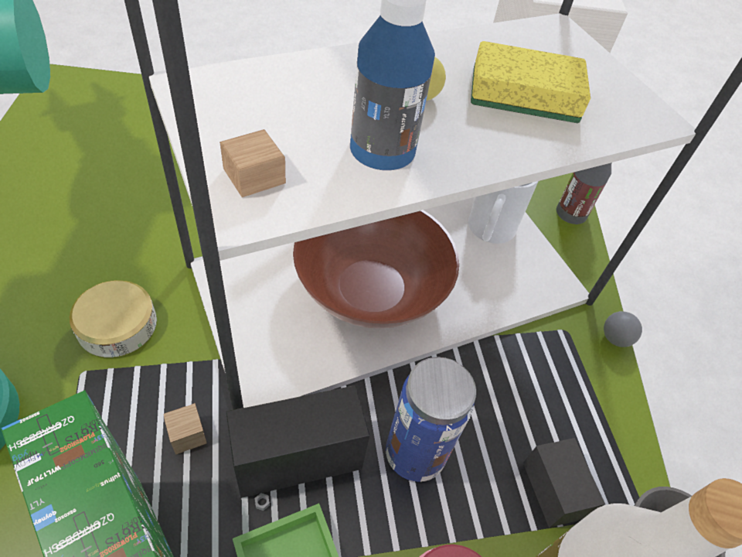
**The can @ (x=113, y=319) vs the bowl @ (x=380, y=270): is the first one farther from the camera? (yes/no)**
No

**Find the distance between point (x=340, y=224) and the camera. (in cm)**
43.8 cm

**Measured from the camera, is point (x=567, y=190) farther than the sponge @ (x=530, y=82)? (yes/no)**
Yes

**How far does the camera sit from point (x=478, y=308) in cm?**
72.2 cm

**Depth of point (x=0, y=258) from the viewer in cm?**
71.3 cm

**Estimate how far from the lens the block @ (x=563, y=482) is. (in cm)**
56.2 cm

**Report the depth value at point (x=397, y=68). (in cm)**
40.4 cm

**How far away does point (x=441, y=394) sit from the point where this was shot in cm?**
49.2 cm

